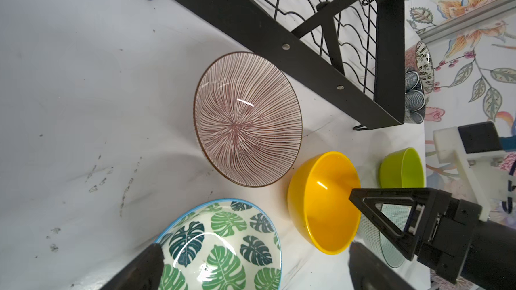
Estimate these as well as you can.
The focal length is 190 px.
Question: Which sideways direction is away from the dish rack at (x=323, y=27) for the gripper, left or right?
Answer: left

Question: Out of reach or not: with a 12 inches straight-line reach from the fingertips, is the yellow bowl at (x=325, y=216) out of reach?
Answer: No

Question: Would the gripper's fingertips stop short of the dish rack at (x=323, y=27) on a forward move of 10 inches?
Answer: No

